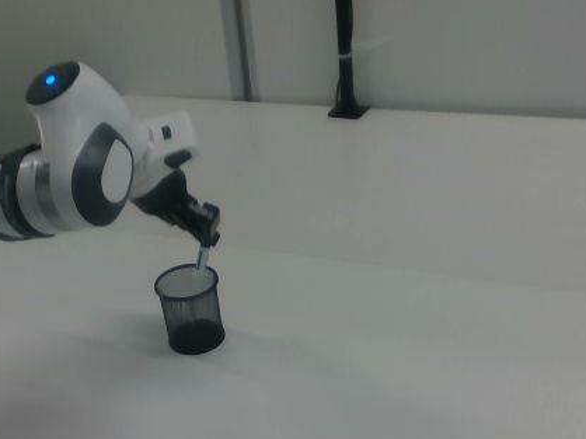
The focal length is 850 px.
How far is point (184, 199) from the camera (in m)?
1.077
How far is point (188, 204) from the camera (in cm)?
108.8
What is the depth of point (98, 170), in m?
0.895
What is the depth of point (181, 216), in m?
1.108
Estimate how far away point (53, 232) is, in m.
0.944
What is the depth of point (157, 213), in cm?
107.4
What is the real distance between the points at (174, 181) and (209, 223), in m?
0.072
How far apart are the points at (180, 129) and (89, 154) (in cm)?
15.1
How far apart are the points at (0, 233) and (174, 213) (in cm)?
23.7
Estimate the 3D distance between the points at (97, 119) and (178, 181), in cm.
16.9
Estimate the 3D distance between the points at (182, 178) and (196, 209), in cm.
4.4
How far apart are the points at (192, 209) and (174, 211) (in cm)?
2.8
